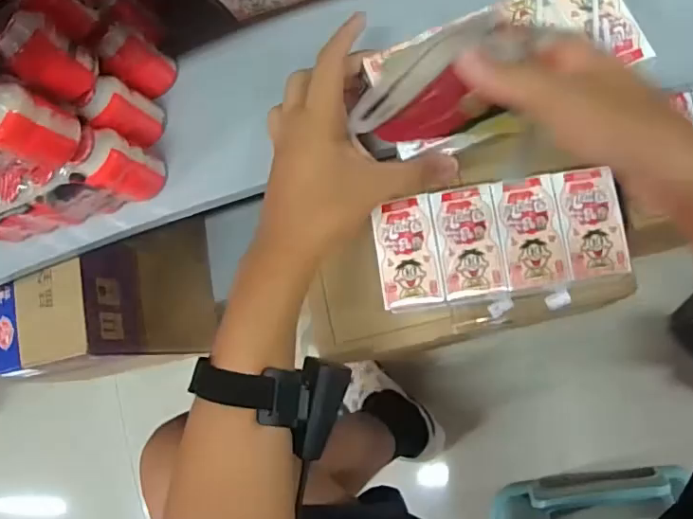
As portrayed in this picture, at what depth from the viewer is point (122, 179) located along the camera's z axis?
0.44m

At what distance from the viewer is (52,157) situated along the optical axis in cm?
39.6

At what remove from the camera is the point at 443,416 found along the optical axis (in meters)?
0.89

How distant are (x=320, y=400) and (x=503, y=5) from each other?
30.8cm

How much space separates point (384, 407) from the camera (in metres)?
0.82

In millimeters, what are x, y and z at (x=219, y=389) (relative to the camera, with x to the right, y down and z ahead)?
(-79, 78, 346)

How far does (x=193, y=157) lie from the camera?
0.49 metres

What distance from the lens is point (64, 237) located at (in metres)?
0.54

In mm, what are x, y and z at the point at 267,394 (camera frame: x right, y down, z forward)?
(-49, 81, 346)

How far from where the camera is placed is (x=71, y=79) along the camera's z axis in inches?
15.03

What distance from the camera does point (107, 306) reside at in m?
0.68

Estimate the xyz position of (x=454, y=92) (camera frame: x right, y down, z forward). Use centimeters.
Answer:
(5.5, -8.9, 29.8)

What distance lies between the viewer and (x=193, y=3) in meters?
0.49
